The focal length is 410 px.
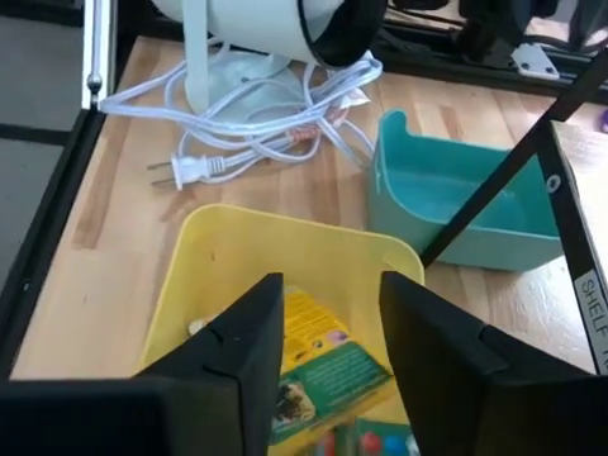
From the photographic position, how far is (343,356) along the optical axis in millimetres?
200

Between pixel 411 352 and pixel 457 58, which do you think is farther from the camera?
pixel 457 58

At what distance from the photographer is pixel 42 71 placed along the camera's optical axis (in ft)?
4.218

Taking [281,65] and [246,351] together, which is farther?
[281,65]

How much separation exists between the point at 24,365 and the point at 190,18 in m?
0.220

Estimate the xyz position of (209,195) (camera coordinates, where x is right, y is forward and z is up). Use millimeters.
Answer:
(-65, 285, 22)

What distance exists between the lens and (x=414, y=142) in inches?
12.55

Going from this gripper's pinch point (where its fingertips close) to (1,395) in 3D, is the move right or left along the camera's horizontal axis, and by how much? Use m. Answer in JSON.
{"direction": "left", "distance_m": 0.035}

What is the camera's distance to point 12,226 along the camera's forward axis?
98.7 centimetres

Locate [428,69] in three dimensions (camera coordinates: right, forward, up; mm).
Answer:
(125, 409, 158)

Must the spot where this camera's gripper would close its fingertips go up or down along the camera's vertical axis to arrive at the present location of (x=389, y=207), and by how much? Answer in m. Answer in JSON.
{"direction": "up", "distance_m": 0.032}

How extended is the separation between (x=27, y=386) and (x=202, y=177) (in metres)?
0.262

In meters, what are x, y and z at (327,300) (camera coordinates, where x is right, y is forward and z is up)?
(0.013, 0.230, -0.041)

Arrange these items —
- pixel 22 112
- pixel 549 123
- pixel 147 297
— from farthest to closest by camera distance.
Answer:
pixel 22 112
pixel 147 297
pixel 549 123

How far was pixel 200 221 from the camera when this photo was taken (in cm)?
21.4

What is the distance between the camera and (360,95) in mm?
321

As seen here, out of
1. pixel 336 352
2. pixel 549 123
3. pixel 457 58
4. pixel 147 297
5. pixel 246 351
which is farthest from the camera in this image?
pixel 457 58

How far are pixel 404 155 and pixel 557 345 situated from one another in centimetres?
17.1

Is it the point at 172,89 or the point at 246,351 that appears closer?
the point at 246,351

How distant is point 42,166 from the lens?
1094 mm

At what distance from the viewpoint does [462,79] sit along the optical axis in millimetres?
418

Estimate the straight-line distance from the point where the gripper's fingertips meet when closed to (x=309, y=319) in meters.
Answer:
0.107

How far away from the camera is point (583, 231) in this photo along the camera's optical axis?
0.463 ft

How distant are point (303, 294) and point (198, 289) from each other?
0.057 metres

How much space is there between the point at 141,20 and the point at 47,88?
3.696 ft

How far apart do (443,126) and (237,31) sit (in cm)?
21.1

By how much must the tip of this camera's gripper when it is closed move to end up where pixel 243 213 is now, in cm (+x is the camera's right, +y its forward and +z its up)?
(-4.2, 10.4, 2.6)
